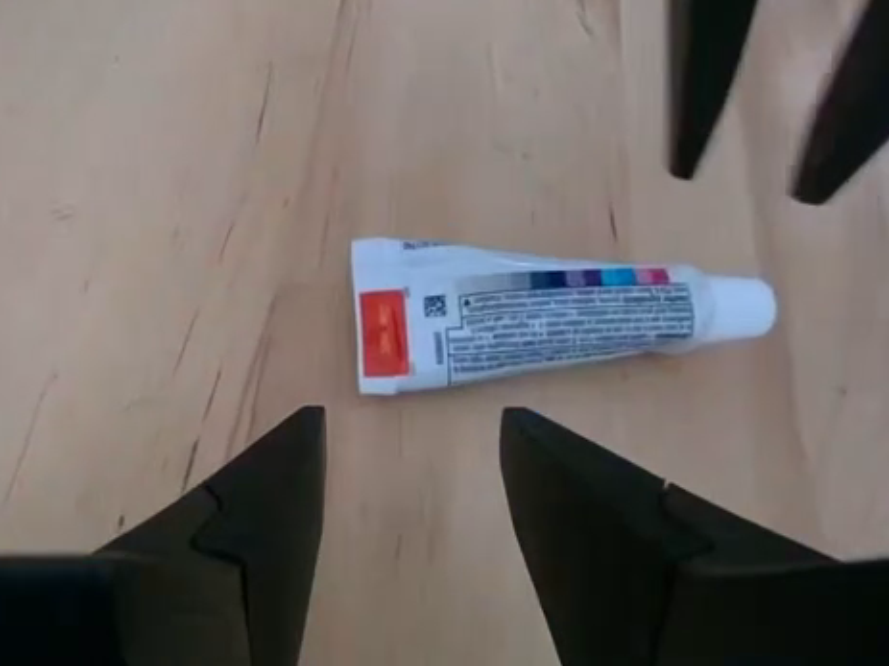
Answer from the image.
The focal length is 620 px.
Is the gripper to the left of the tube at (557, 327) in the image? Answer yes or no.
yes
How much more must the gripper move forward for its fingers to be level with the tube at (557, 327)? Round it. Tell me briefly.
To be level with the tube at (557, 327), the gripper must still advance 3 centimetres.
